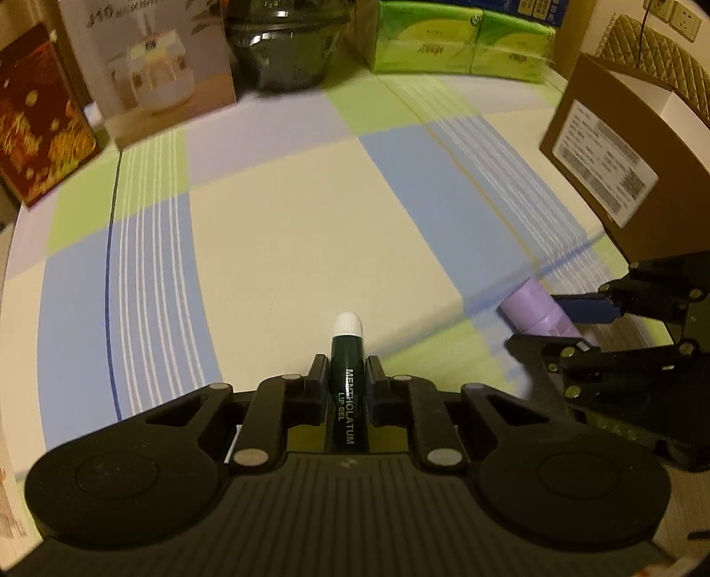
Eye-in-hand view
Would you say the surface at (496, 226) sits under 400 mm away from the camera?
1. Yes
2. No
1. Yes
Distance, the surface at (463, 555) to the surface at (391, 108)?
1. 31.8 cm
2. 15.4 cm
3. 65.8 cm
1. 31.8 cm
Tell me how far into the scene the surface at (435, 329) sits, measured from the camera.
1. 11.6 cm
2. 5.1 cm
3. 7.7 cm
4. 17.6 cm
4. 17.6 cm
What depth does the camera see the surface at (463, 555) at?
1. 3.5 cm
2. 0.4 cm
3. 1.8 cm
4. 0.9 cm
1. 3.5 cm
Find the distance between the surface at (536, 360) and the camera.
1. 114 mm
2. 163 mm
2. 163 mm
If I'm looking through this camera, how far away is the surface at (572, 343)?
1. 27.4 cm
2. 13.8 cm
2. 13.8 cm
